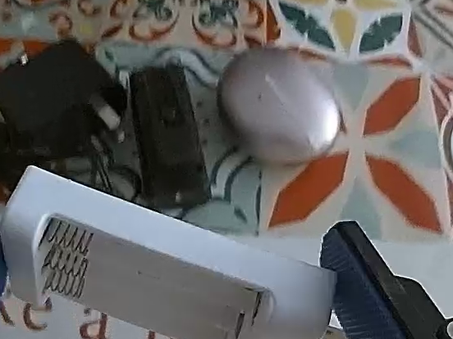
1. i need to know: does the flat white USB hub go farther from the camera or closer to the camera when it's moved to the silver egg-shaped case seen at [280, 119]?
farther
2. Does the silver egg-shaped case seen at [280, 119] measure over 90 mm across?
no
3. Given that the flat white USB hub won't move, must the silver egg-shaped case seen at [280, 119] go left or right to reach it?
left
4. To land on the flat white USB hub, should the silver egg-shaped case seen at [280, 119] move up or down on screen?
down
